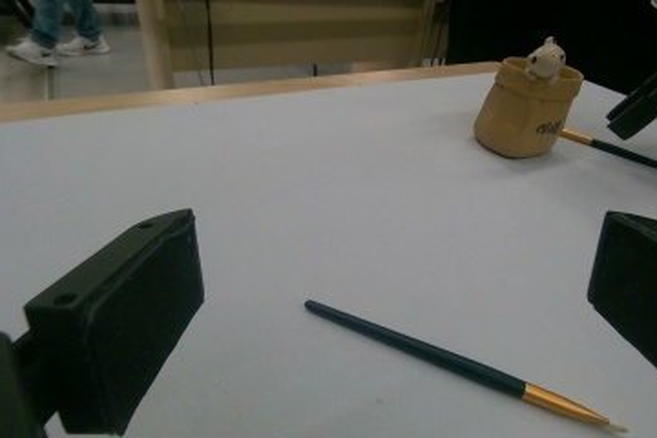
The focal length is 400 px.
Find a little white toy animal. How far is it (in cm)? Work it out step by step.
Location: (546, 59)
Edge pixels: (535, 51), (557, 76)
Span in the image = √((557 - 535)² + (76 - 51)²) = 33 px
Actual span ≈ 2.8 cm
Distance = focal length · actual span / span in the image = 400 · 2.8 / 33 = 33.9 cm
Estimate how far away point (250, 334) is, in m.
0.19
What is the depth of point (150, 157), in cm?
30.7
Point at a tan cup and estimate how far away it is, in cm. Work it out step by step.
Location: (524, 112)
Edge pixels: (504, 156), (540, 78)
Span in the image = √((540 - 504)² + (156 - 78)²) = 86 px
Actual span ≈ 7.3 cm
Distance = focal length · actual span / span in the image = 400 · 7.3 / 86 = 34.0 cm
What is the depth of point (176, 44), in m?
1.41
